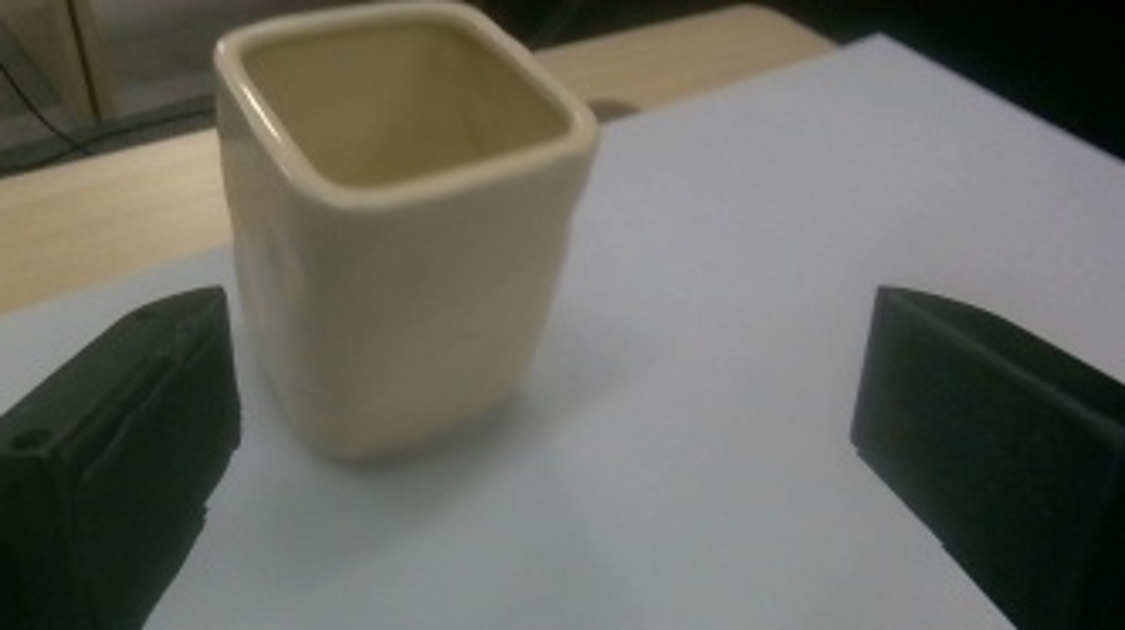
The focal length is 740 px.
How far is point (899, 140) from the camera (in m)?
0.42
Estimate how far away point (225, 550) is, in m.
0.20
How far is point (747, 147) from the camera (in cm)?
39.5
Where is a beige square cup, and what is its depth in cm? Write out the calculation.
Position in the image: (408, 143)
Edges: (391, 5), (444, 429)
Size in the image = √((444 − 391)² + (429 − 5)²) = 427 px
Real size ≈ 12.9 cm
Distance = focal length × real size ÷ size in the image = 740 × 12.9 ÷ 427 = 22.4 cm
